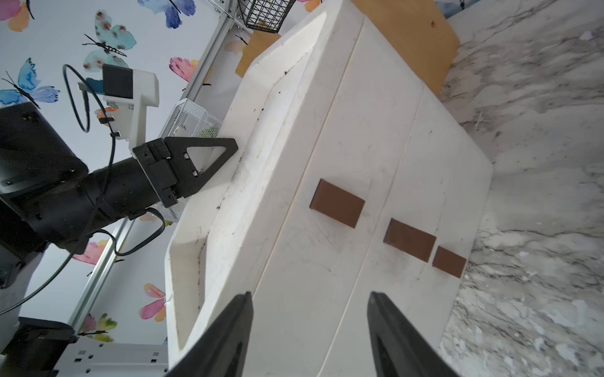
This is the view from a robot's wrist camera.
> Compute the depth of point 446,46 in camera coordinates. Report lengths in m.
Point 446,46 sits about 0.351 meters away.
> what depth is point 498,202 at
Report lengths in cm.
Approximately 23.7 centimeters.
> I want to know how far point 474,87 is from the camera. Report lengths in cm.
It's roughly 31.3 centimeters from the lens.
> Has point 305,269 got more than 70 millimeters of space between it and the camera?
Yes
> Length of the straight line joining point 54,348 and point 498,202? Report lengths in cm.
Looks like 64.1 centimeters.
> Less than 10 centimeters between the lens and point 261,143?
No
